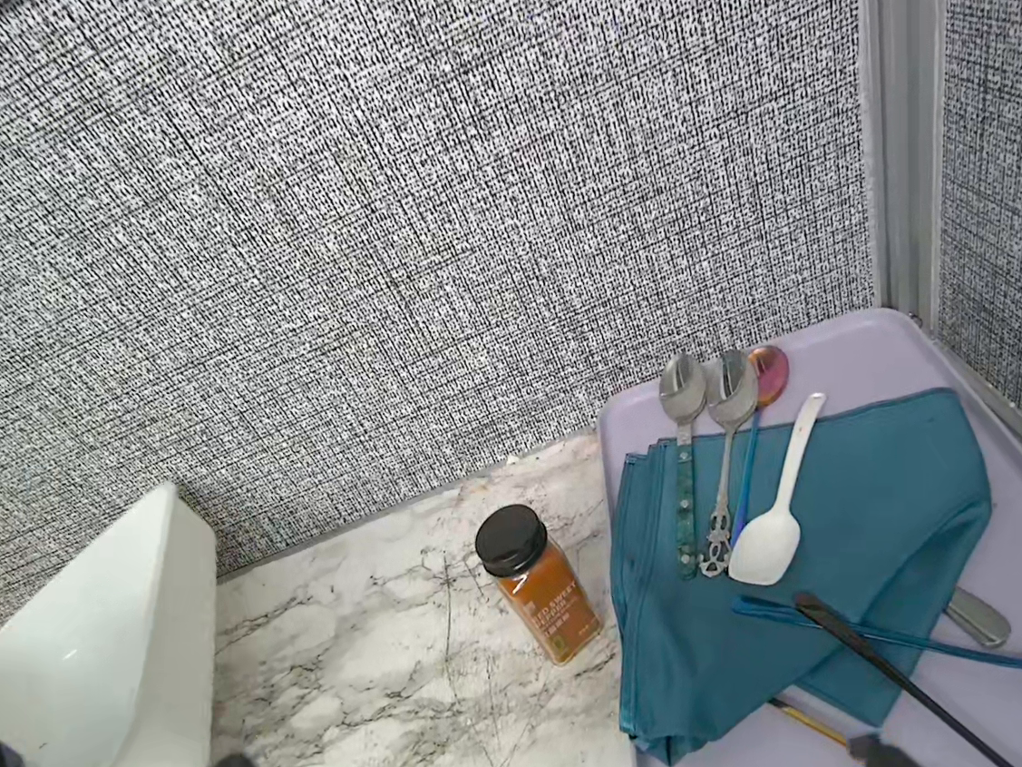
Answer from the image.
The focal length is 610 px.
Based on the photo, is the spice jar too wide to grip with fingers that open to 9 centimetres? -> no
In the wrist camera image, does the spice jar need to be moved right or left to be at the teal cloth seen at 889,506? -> right
